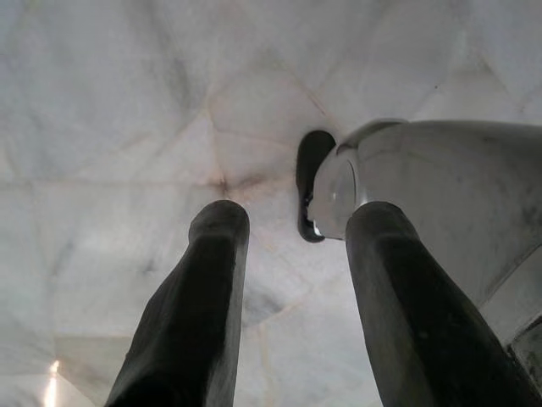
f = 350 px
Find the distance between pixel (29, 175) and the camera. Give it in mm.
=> 601 millimetres.
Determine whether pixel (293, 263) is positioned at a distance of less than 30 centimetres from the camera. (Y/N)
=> N.
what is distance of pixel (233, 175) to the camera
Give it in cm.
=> 58.5 centimetres.
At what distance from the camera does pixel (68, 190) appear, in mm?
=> 603 millimetres.
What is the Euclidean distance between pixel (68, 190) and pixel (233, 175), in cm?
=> 29.3 centimetres.
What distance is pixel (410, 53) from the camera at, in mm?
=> 540 millimetres.
